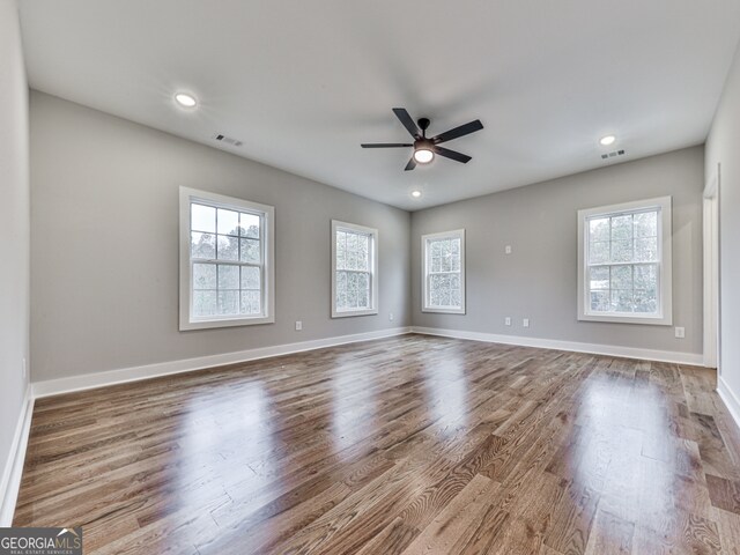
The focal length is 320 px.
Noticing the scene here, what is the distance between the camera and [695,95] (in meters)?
2.95

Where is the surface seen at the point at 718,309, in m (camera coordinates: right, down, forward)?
(3.26, 0.30, 3.03)

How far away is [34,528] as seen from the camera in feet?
4.09

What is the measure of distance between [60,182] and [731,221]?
578 centimetres

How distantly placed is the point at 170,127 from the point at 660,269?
20.3 feet

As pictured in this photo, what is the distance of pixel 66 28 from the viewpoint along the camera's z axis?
7.25ft

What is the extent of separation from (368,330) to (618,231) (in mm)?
4170

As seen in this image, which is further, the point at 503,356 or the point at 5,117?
the point at 503,356

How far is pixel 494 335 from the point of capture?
5.77 meters

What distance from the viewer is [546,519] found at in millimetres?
1333

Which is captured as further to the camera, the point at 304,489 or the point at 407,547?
the point at 304,489

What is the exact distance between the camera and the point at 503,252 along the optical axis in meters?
5.68

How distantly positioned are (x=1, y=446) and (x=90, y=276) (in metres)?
2.29

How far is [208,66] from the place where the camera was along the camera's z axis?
8.45ft

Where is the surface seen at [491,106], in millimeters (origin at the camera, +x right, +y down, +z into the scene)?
(1177, -1646, 3127)

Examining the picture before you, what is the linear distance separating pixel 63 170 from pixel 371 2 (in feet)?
10.3

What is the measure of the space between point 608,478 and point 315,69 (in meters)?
3.31

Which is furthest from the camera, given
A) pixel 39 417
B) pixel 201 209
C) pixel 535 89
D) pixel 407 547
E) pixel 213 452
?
pixel 201 209

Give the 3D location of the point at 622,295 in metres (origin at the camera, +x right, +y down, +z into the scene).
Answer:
(3.54, 0.25, 4.54)

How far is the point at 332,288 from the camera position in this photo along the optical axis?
5.40 metres

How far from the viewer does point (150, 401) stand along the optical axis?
2.74m

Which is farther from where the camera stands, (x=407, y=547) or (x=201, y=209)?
(x=201, y=209)

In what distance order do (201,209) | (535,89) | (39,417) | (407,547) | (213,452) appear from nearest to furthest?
1. (407,547)
2. (213,452)
3. (39,417)
4. (535,89)
5. (201,209)
